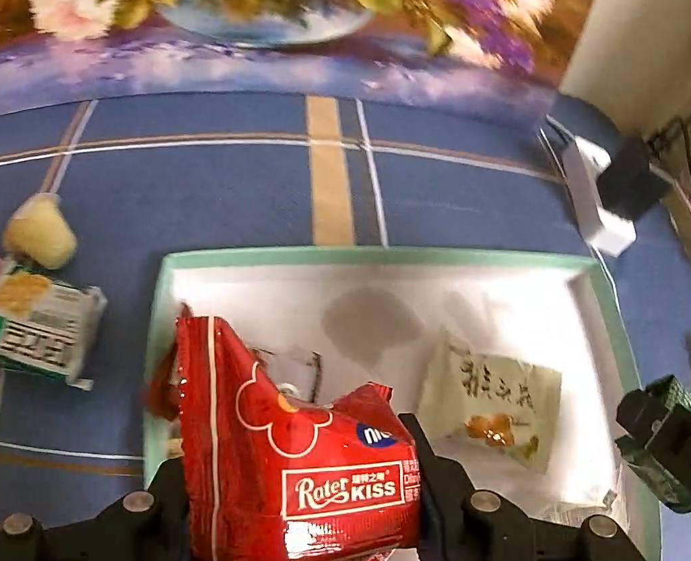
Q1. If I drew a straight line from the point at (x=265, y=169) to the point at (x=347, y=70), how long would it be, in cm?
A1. Somewhere around 12 cm.

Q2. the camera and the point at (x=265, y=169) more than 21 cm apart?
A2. yep

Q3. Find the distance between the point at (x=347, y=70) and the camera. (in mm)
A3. Depth: 322 mm.

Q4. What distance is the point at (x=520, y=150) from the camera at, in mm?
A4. It's roughly 362 mm from the lens.

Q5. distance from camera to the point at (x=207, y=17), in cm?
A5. 27 cm, roughly.

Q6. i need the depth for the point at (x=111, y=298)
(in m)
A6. Maybe 0.21 m.

